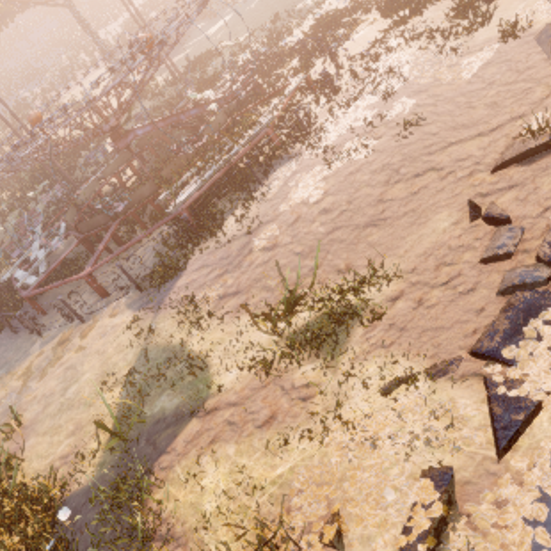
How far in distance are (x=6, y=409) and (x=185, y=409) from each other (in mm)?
6764

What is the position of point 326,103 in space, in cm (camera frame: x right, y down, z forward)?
(133, -460, 1599)

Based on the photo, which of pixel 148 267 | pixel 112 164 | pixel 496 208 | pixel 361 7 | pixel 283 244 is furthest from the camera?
pixel 112 164

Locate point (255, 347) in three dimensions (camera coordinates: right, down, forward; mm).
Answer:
(-359, 1218, 9318)

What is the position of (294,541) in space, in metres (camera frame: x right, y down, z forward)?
(0.18, 2.73, 5.64)

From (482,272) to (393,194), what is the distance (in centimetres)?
318

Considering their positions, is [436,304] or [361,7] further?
[361,7]

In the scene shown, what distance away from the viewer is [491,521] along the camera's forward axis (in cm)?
514

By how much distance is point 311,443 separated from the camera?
22.4ft

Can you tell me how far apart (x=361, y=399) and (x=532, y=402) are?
6.73 feet

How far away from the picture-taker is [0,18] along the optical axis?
3782cm

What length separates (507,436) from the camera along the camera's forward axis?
5.70m

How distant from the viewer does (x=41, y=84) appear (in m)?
48.3

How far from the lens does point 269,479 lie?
22.0ft

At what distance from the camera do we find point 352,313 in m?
8.73

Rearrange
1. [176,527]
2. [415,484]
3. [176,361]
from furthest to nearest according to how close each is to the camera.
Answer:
[176,361] > [176,527] > [415,484]

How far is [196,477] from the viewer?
7470 millimetres

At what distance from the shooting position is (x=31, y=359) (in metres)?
14.8

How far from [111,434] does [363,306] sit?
4766 millimetres

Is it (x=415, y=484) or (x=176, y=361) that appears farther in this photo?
(x=176, y=361)

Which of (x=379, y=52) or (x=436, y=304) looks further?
(x=379, y=52)

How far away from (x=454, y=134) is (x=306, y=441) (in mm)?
6923

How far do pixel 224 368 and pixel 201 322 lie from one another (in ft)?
5.91
